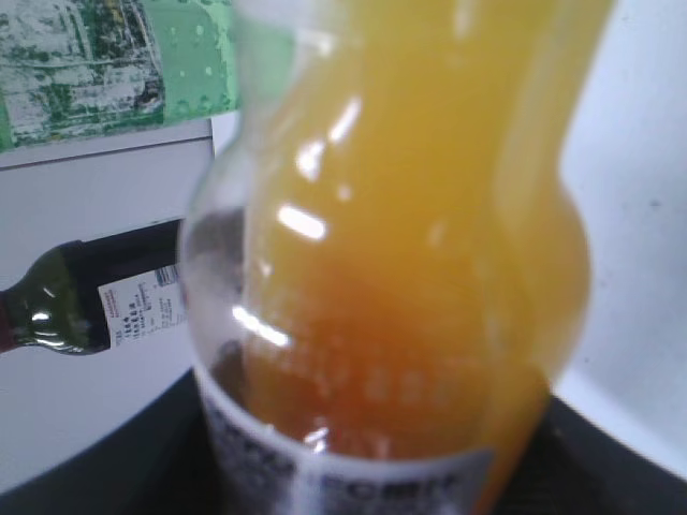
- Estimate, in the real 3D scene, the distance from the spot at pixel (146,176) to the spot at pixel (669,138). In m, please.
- 0.377 meters
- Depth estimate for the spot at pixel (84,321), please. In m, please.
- 0.260 meters
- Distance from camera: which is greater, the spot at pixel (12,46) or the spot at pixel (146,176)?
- the spot at pixel (146,176)
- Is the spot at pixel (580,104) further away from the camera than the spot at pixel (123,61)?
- no
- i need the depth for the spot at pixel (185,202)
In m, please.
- 0.462 meters
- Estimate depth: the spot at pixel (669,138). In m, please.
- 0.154 meters
